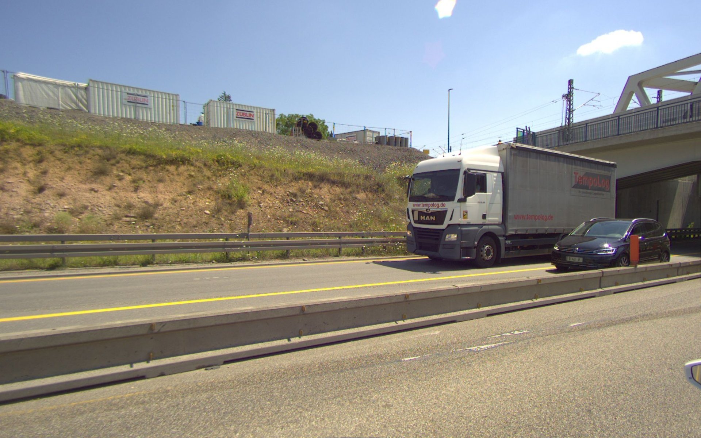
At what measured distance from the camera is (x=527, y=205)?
12307mm

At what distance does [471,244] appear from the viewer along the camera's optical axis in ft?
37.2

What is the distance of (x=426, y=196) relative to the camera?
12.1m

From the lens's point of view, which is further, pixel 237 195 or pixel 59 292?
pixel 237 195

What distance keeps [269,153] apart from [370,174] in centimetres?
619

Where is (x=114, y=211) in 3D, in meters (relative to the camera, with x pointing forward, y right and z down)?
(13.76, -9.13, -0.38)

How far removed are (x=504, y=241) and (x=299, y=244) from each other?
6.83 m

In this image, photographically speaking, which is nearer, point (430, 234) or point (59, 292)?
point (59, 292)

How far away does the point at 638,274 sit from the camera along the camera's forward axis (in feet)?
27.9

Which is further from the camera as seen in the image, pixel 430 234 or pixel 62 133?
pixel 62 133

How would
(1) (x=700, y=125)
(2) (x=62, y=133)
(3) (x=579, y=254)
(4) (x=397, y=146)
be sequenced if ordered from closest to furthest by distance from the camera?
1. (3) (x=579, y=254)
2. (2) (x=62, y=133)
3. (1) (x=700, y=125)
4. (4) (x=397, y=146)

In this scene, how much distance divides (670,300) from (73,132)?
74.7ft

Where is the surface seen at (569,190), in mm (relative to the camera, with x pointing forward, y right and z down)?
(13629, 8180, -1135)

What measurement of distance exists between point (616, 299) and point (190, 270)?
376 inches

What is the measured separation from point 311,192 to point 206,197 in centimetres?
533

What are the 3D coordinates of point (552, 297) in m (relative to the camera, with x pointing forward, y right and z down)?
(6.63, 3.68, 1.35)

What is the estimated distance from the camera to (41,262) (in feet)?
30.1

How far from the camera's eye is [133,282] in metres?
7.50

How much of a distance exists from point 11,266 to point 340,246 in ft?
29.5

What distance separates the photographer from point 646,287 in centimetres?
817

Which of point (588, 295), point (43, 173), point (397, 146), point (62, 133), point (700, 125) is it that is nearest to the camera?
point (588, 295)

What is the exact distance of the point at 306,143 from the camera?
33.5m

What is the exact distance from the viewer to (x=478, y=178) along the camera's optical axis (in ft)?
35.2
